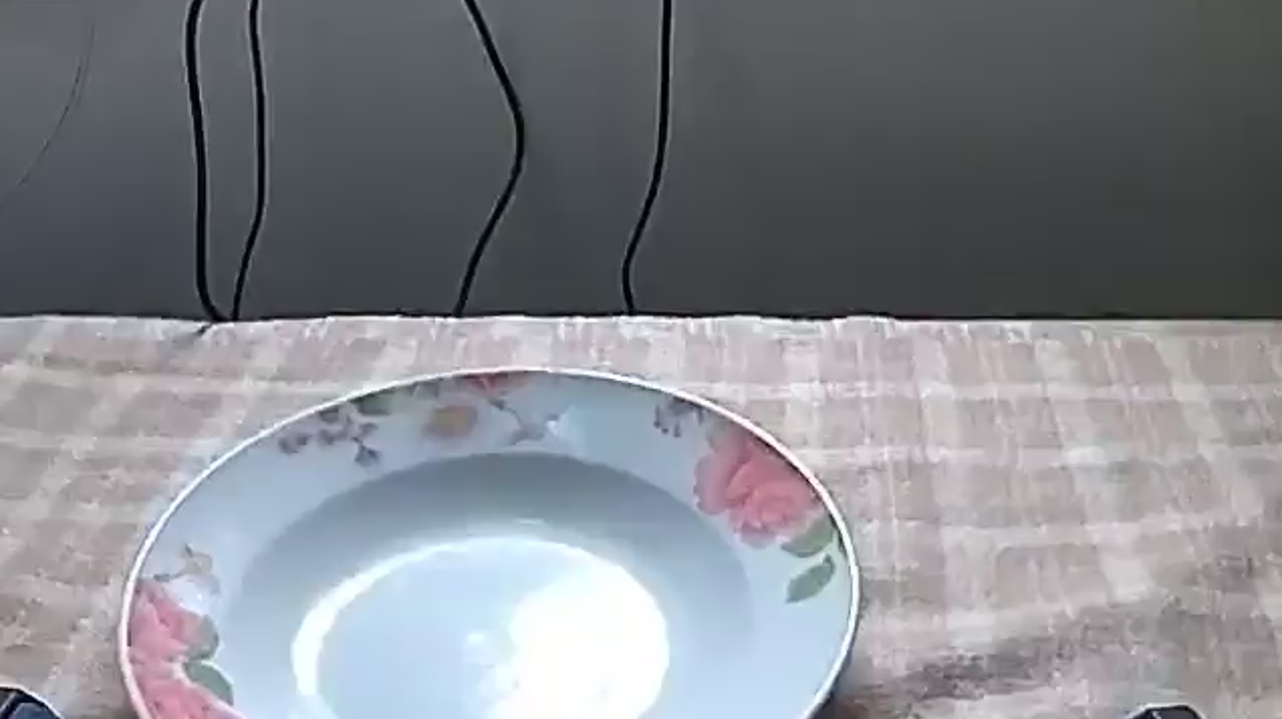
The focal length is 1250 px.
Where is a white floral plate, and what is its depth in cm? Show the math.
Position in the image: (458, 615)
Edges: (124, 638), (859, 601)
Size in the image = √((859 − 124)² + (638 − 601)²) = 736 px
Actual size ≈ 17.7 cm
Distance from the camera = focal length × actual size / size in the image = 1250 × 17.7 / 736 = 30.1 cm
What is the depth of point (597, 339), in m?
0.46
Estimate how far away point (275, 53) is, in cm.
58.0
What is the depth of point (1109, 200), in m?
0.56
